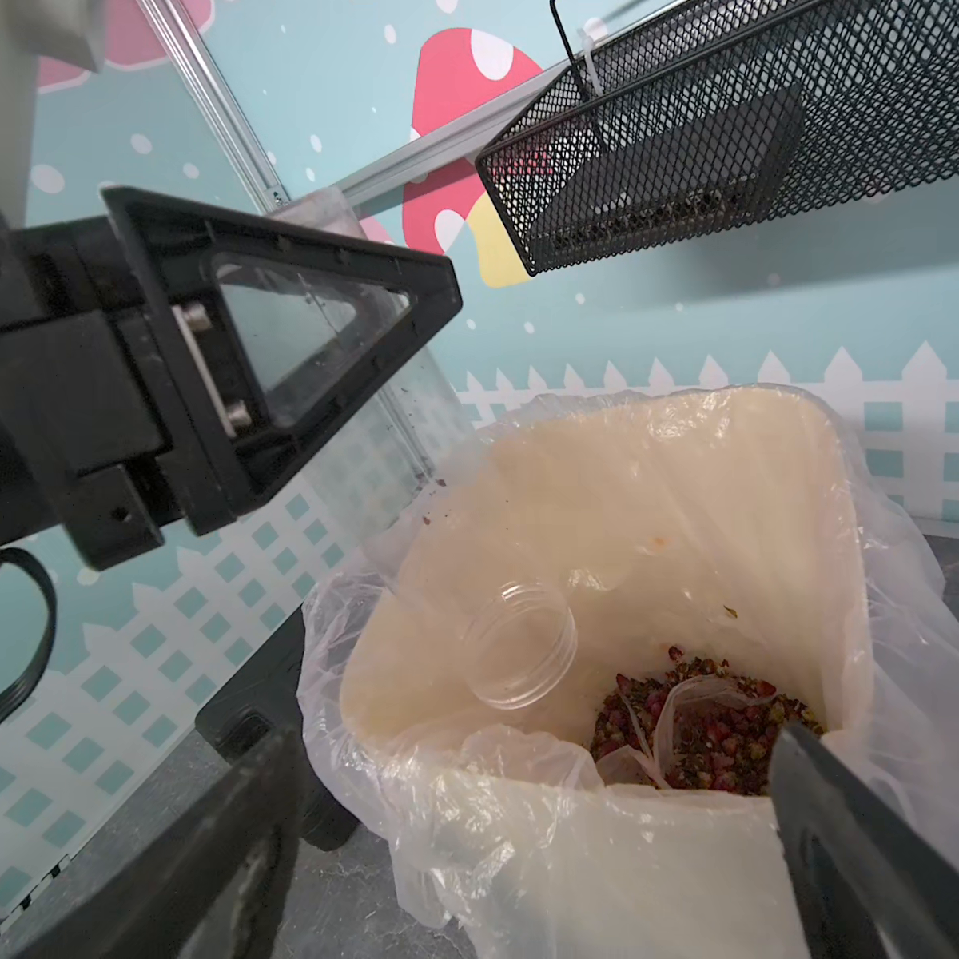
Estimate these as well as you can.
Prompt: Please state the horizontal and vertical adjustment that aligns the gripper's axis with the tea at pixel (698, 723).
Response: 0.115 m to the right, 0.251 m down

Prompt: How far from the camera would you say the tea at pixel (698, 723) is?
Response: 0.399 m

